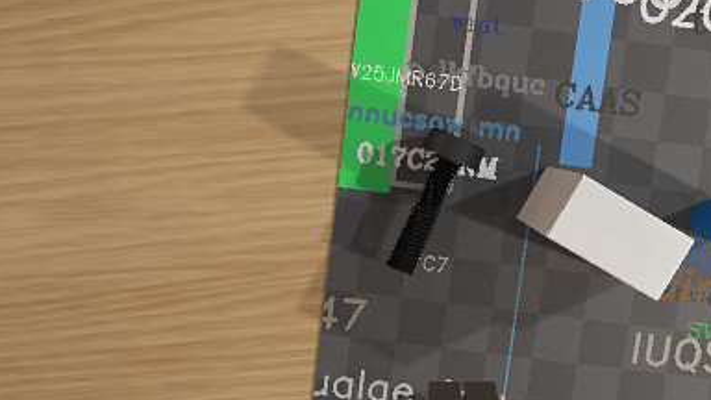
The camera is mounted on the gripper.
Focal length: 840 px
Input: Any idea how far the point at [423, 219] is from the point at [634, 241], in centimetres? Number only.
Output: 11
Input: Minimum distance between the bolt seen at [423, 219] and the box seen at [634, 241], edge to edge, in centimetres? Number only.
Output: 3
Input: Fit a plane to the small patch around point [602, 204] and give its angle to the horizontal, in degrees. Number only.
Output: 0
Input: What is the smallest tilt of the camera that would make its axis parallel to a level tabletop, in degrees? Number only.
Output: 85
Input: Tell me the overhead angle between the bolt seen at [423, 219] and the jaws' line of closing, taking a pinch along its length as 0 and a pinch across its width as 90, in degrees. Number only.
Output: 65
